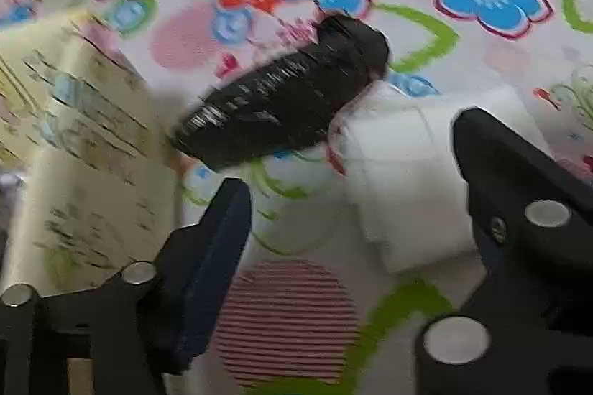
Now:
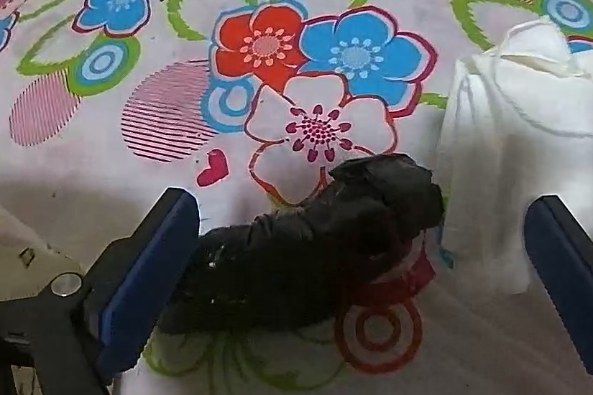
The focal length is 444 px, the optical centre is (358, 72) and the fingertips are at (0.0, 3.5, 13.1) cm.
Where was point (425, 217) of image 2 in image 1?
[376, 53]
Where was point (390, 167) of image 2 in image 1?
[357, 25]
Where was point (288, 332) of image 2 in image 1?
[293, 156]
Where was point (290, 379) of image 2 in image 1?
[299, 191]
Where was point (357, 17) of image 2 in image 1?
out of view
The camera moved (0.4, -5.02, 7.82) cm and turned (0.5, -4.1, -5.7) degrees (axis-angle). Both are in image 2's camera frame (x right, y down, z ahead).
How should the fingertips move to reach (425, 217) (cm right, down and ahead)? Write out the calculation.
Same point in image 1: (376, 53)
Lens distortion: small
With the camera's turn undone = (376, 53) rotated by (-0.5, 4.1, 5.7) degrees = (410, 60)
Shift in y = 60 - 217 = -157 px
Pixels from centre = 60 - 72 = -12 px
Depth = (focal length * move down - pixels from centre * move ahead) / shift = (444 * (-5.02) - (-12) * 7.82) / (-157) = (-2228.88 - (-93.84)) / (-157) = -2135.04 / (-157) = 13.6 cm
Right of the camera ≈ 2.1 cm
Down from the camera ≈ 4.7 cm
From the fingertips = (right, down, depth) - fingertips = (2.1, 4.7, 13.6) - (0.0, 3.5, 13.1) = (2.1, 1.2, 0.5) cm
Between the fingers? maybe
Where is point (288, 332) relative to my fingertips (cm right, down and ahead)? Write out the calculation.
Same point in image 1: (293, 156)
Lens distortion: too large to triangulate
Depth ≈ 13.4 cm
Right of the camera ≈ -2.4 cm
Down from the camera ≈ 9.0 cm
From the fingertips = (right, down, depth) - fingertips = (-2.4, 9.0, 13.4) - (0.0, 3.5, 13.1) = (-2.4, 5.5, 0.3) cm
Between the fingers? no
